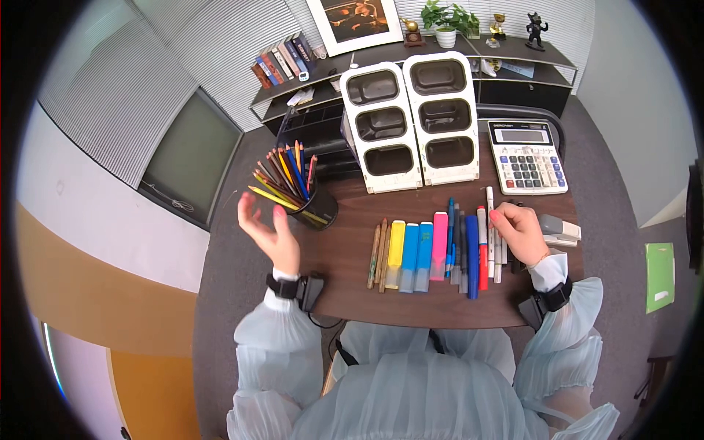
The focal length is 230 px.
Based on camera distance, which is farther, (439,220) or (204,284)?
(204,284)

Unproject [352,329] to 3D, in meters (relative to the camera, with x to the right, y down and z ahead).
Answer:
(-0.023, 0.290, 0.531)

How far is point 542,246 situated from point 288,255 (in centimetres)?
36.7

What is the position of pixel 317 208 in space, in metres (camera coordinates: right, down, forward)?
(-0.088, -0.017, 0.445)

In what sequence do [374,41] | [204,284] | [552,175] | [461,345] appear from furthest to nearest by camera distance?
[204,284], [374,41], [461,345], [552,175]

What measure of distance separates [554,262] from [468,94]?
0.903ft

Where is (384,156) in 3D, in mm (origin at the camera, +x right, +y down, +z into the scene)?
(51, -133, 481)

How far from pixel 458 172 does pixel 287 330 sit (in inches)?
15.48

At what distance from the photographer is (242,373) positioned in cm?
26.1

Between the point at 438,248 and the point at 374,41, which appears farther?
the point at 374,41

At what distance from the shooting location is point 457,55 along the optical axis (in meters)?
0.24

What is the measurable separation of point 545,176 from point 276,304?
1.772ft

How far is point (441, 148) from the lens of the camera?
1.360 feet

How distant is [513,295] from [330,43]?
1549 millimetres

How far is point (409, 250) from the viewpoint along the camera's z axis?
37.1 centimetres

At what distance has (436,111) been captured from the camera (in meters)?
0.40

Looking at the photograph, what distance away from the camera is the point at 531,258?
0.776ft

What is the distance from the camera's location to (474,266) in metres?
0.32

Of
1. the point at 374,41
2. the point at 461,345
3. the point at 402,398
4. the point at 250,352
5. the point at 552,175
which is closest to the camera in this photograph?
the point at 402,398

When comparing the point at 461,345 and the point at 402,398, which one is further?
the point at 461,345

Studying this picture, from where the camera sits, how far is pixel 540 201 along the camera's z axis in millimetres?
331

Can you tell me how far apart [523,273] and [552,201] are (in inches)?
6.34

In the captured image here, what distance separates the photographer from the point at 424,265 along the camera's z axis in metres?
0.35
